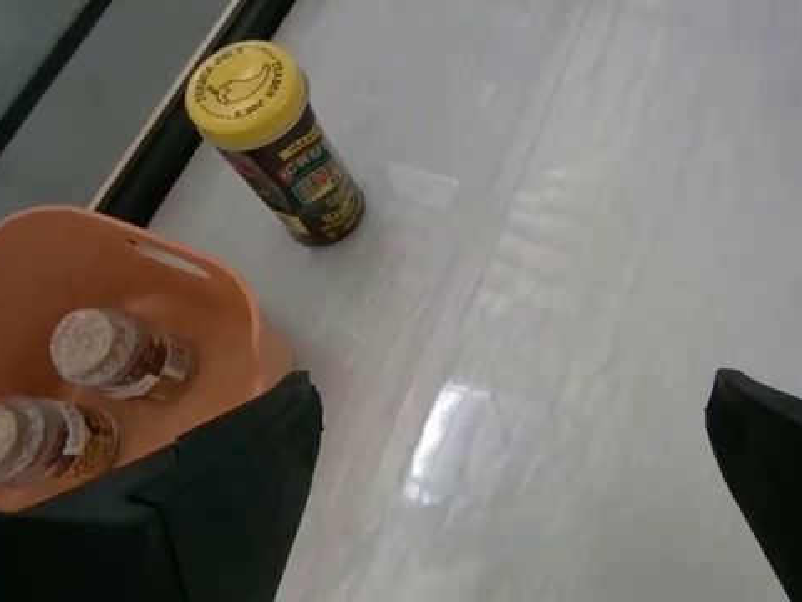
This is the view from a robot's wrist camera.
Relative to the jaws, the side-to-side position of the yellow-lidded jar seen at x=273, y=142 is 0.092 m to the left.
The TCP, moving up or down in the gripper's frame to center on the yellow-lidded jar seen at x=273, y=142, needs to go 0.042 m up.
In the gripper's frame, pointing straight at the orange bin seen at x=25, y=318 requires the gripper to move down.
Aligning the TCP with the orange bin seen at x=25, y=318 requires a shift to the left.
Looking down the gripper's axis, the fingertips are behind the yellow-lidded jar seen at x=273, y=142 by 0.143 m.
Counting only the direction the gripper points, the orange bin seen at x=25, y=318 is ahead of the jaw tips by 0.150 m.
